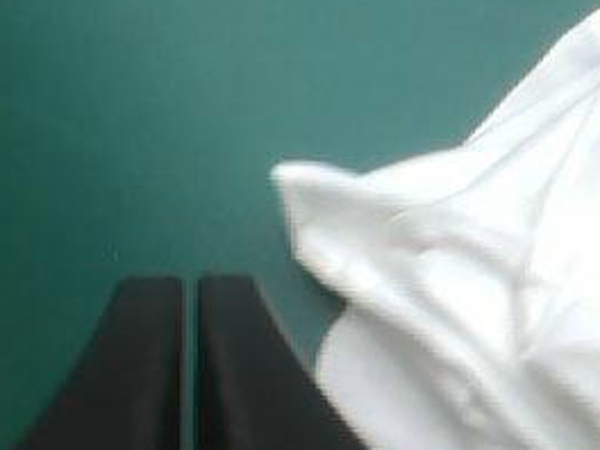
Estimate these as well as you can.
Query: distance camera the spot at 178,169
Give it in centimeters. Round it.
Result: 49 centimeters
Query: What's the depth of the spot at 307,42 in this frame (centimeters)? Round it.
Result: 50 centimeters
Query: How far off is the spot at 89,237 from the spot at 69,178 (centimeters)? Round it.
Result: 3 centimeters
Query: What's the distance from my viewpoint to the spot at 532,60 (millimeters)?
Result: 483 millimeters
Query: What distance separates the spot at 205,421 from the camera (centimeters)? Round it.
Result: 10 centimeters
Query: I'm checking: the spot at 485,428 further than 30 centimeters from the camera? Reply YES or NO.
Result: YES
